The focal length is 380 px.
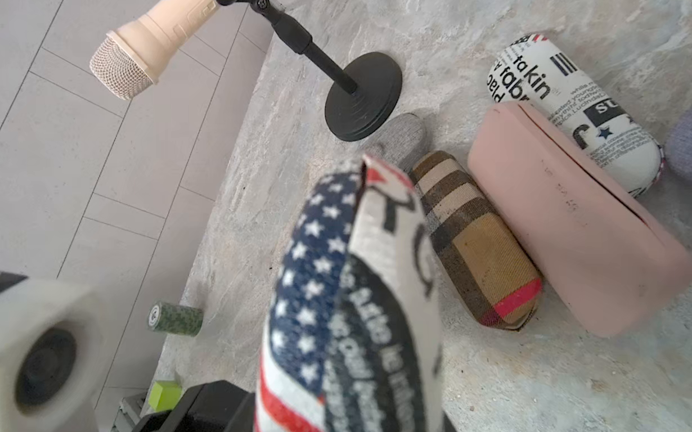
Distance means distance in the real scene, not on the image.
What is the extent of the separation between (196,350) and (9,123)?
1.335 ft

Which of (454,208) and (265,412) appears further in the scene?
(454,208)

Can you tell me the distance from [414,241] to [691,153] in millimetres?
272

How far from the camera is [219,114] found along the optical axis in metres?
0.735

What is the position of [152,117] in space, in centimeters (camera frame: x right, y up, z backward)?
(-34.3, 16.3, -65.0)

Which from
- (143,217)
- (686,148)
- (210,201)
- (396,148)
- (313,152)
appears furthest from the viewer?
(210,201)

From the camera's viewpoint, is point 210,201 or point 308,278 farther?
point 210,201

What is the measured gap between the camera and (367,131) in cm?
47.0

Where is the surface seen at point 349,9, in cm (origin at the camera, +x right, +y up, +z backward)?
(0.4, 30.4, -58.3)

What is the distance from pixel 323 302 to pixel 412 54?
0.459 metres

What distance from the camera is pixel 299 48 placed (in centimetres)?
40.7

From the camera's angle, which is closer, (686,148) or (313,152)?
(686,148)

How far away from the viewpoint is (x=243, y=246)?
582 millimetres

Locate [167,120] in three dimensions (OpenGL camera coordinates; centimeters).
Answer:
(-32.5, 16.1, -66.8)

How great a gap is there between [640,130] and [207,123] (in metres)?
0.669

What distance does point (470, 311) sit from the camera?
0.304m

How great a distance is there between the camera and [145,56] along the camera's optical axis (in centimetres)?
30.9

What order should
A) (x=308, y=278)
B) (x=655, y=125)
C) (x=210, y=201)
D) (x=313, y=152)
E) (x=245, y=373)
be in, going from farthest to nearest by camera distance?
(x=210, y=201)
(x=313, y=152)
(x=245, y=373)
(x=655, y=125)
(x=308, y=278)

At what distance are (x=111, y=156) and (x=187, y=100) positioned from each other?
0.527 ft

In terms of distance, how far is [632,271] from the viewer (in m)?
0.217

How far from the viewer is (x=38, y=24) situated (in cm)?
52.2

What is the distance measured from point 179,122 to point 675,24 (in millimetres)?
686

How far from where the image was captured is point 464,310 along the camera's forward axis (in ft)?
1.099
